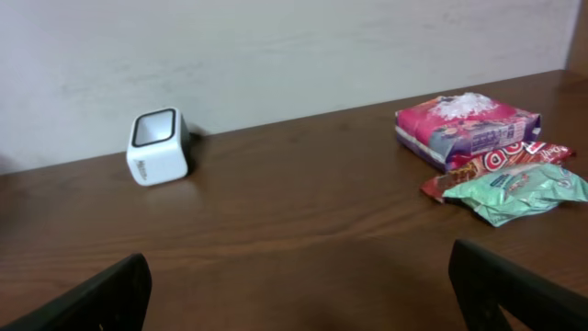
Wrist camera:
> Give me the depth of the teal snack packet. [centimeters] Answer in a sentence.
Seen from the camera, the teal snack packet lies at a depth of 28.8 cm.
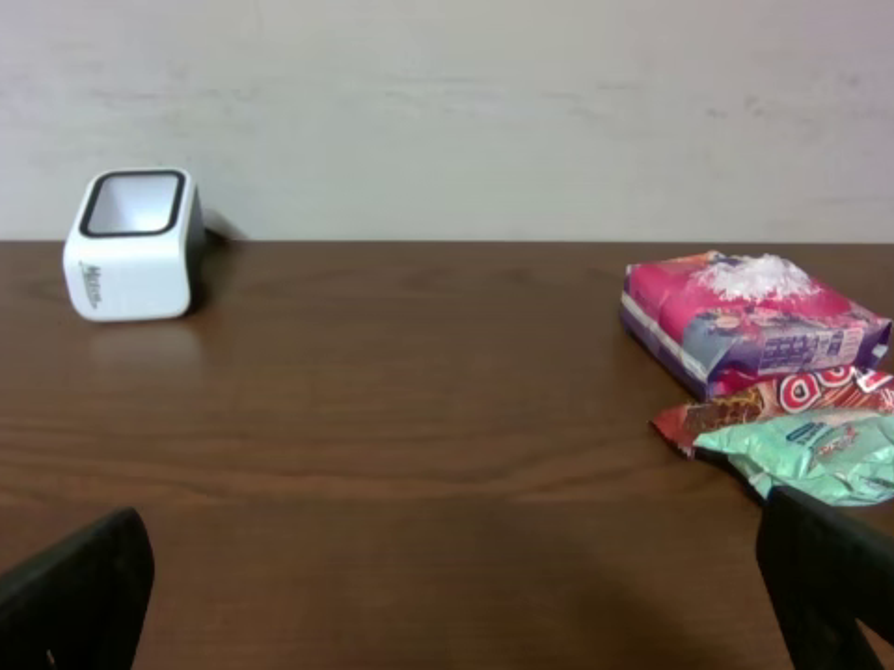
> Give me the depth of the crinkled snack packet near (848, 388). [centimeters] Answer in a sentence.
Seen from the camera, the crinkled snack packet near (848, 388) lies at a depth of 37.0 cm.
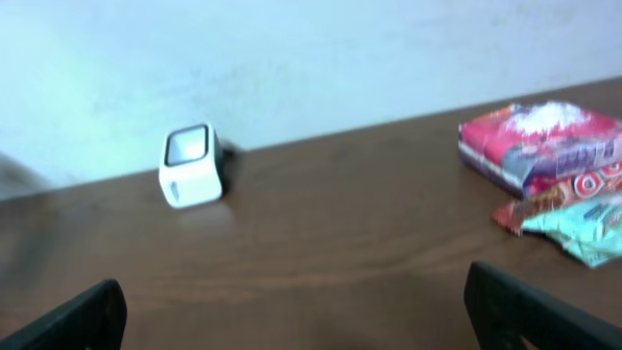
> Give me the depth of the teal snack packet near (583, 226). [centimeters] Answer in a sentence.
Seen from the camera, the teal snack packet near (583, 226) lies at a depth of 27.3 cm.
